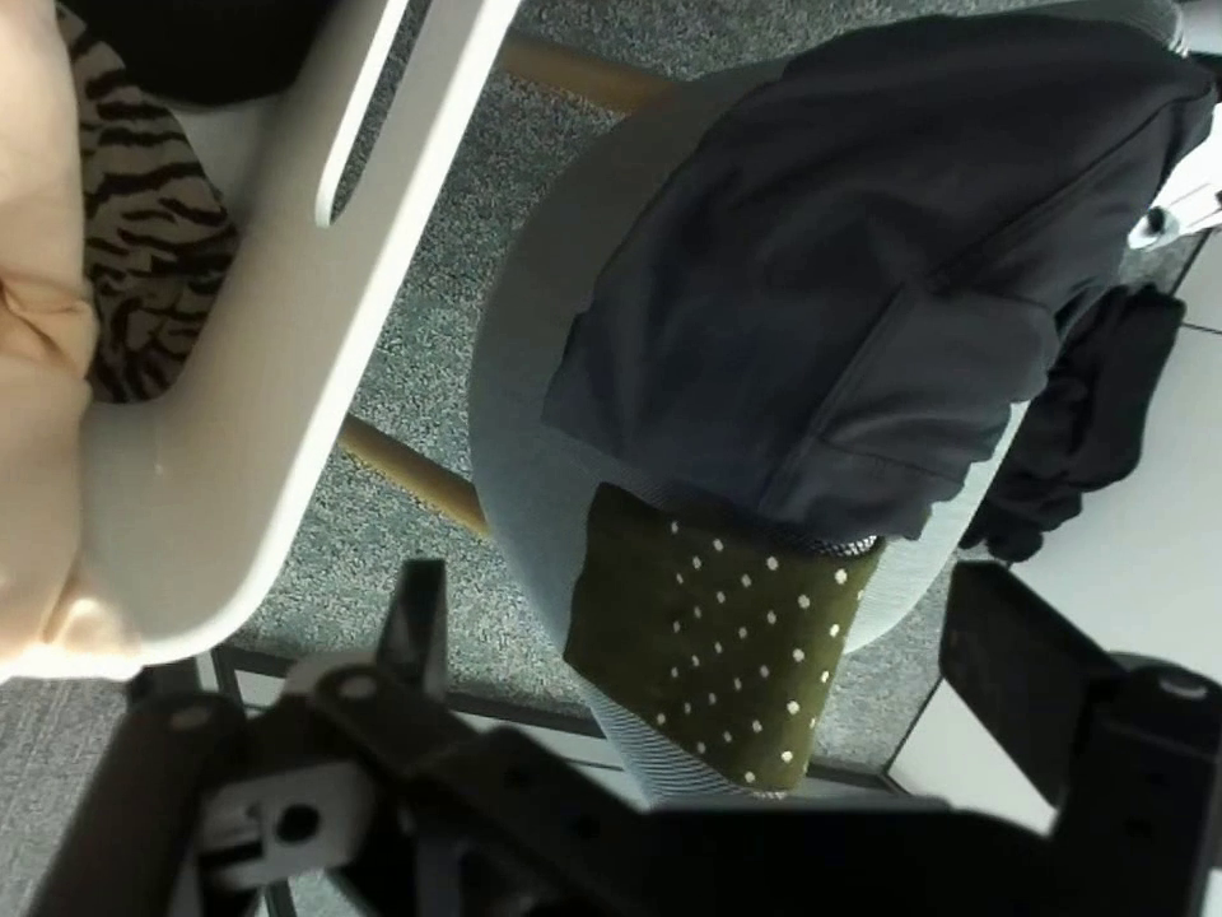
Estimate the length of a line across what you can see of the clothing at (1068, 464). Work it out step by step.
Physical size ≈ 46.7 cm
Edges: (1020, 560), (1157, 290)
Size in pixels = √((1157 − 1020)² + (560 − 290)²) = 303 px
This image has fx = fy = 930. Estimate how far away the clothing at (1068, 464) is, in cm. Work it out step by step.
Depth = focal length × physical size ÷ size in pixels = 930 × 46.7 ÷ 303 = 143.3 cm
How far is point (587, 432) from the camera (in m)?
0.326
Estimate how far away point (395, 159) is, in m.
0.188
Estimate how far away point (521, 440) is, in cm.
54.2
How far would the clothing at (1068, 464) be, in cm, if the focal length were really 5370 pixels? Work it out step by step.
Depth = focal length × physical size ÷ size in pixels = 5370 × 46.7 ÷ 303 = 827.7 cm
